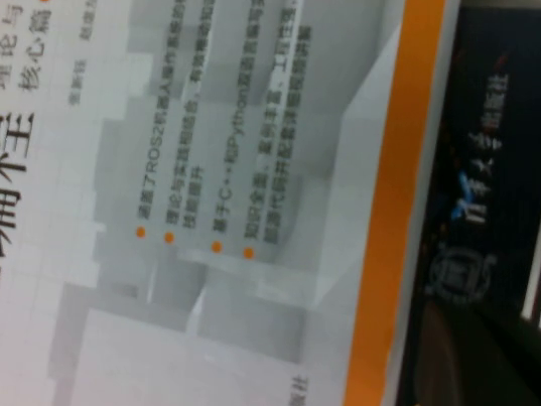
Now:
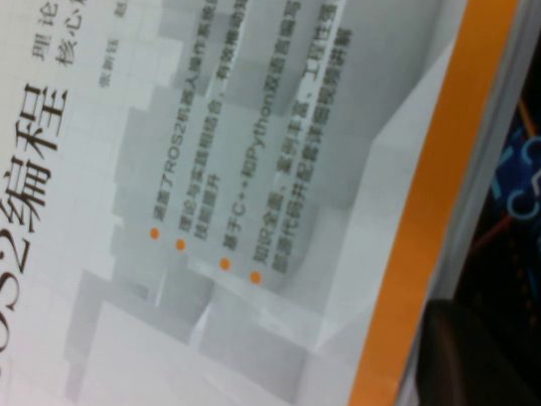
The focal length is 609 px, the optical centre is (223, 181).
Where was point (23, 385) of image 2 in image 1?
out of view
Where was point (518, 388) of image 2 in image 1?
on the gripper
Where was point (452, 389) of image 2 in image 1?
on the gripper
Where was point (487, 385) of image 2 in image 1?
on the gripper
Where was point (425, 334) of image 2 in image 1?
on the gripper
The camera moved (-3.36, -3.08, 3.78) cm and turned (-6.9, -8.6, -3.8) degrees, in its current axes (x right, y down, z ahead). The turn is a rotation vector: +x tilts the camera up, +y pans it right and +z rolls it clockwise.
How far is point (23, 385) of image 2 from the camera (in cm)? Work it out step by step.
Same point in image 1: out of view, so can't triangulate
Depth by eye ≈ 17.8 cm
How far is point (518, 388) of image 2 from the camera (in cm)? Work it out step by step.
Same point in image 1: it moves with the camera, so can't triangulate
Depth by eye ≈ 8.3 cm
